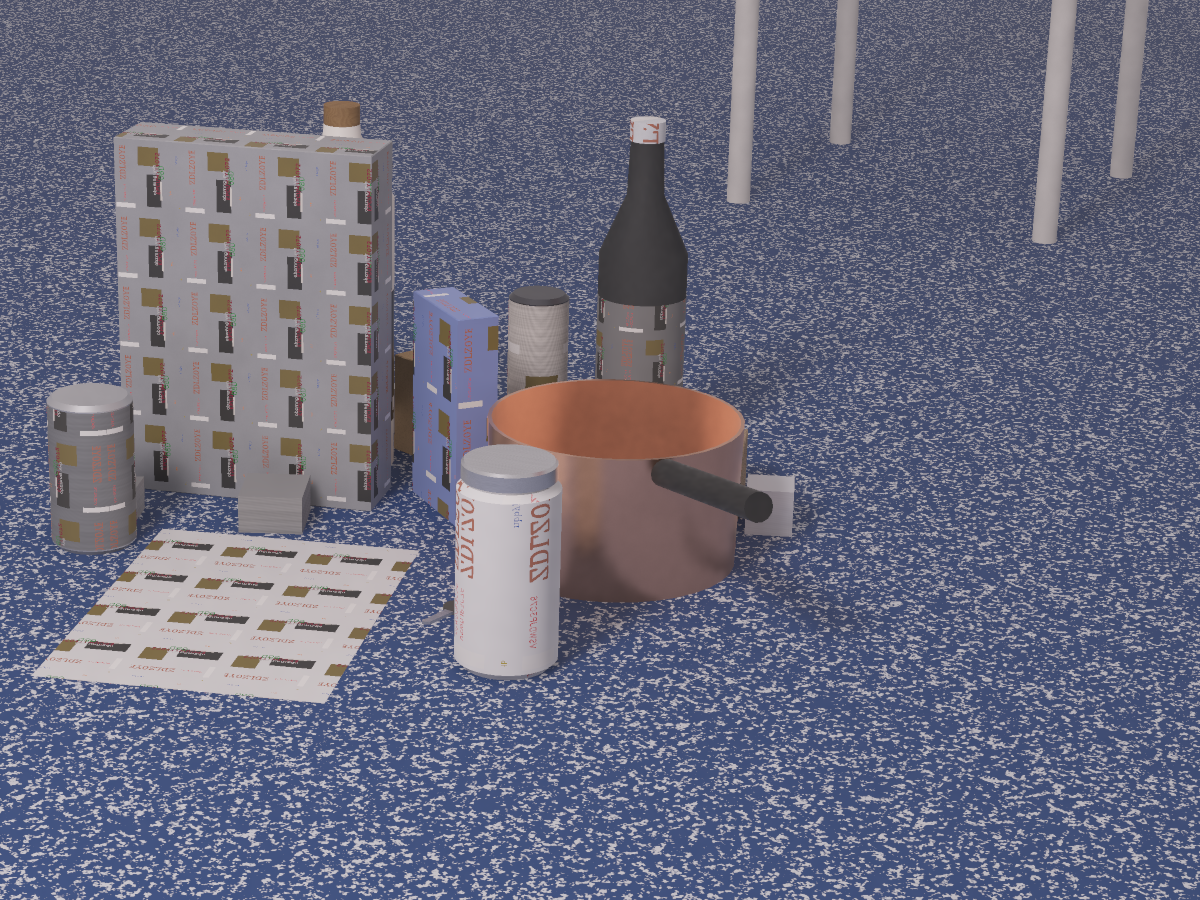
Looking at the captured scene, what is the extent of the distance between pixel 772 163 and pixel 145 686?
69.45 inches

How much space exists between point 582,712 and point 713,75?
228.6 centimetres

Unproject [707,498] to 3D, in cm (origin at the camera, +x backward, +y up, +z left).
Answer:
(-190.3, -3.4, -7.6)

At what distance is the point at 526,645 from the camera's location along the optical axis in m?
1.88

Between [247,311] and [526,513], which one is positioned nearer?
[526,513]

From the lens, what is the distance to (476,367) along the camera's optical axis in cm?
213.7

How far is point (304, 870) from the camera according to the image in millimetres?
1615

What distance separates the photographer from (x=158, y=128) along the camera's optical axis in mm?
2176

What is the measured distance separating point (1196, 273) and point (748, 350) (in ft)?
2.04

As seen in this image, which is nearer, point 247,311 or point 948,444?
point 247,311

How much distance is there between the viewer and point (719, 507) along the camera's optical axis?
1.89m

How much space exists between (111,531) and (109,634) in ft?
0.53

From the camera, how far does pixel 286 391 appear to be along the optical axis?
2.18m

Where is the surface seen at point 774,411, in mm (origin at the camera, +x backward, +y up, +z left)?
(-2483, 36, -161)

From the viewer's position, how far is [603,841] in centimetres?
166.2

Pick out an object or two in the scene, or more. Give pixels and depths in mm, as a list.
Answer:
- jar (507,561): 1854 mm
- cube (781,505): 2167 mm

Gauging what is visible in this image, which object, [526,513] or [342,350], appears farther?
[342,350]

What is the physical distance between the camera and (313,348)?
216.5cm
